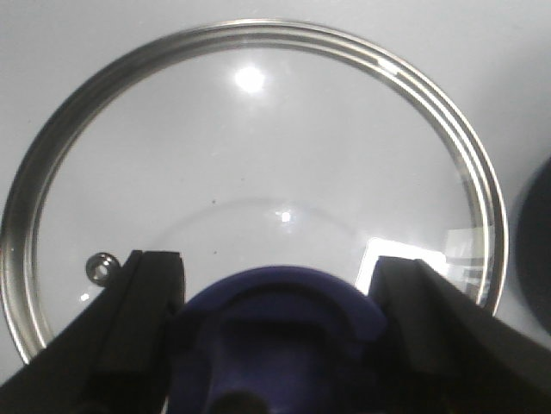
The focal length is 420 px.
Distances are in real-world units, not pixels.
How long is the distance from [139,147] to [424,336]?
0.205 metres

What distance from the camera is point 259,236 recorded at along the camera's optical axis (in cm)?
26.1

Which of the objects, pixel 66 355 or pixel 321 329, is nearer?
pixel 66 355

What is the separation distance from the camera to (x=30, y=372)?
0.235ft

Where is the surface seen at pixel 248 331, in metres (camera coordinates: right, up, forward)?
(-0.006, -0.033, 0.096)

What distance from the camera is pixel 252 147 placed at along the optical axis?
0.828 ft

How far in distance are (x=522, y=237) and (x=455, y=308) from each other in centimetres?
19.9

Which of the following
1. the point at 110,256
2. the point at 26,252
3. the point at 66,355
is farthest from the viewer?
the point at 110,256

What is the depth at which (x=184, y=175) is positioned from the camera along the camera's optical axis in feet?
0.831

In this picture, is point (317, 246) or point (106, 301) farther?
point (317, 246)

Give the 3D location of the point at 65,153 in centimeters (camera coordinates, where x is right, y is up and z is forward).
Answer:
(-10.6, 1.7, 21.4)

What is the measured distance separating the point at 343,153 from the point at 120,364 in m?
0.199

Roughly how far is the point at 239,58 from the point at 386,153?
0.341ft

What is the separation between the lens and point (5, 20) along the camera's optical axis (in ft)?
0.780

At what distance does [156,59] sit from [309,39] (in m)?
0.078

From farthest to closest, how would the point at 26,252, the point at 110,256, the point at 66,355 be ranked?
the point at 110,256 > the point at 26,252 > the point at 66,355

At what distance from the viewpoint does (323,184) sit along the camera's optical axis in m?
0.257

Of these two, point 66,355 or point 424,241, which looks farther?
point 424,241

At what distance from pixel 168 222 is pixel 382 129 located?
0.462 feet

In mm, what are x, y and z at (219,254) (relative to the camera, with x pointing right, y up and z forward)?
(-35, -41, 261)

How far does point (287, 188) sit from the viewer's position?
0.843ft

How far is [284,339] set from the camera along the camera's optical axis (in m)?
0.097

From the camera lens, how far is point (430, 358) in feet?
0.269
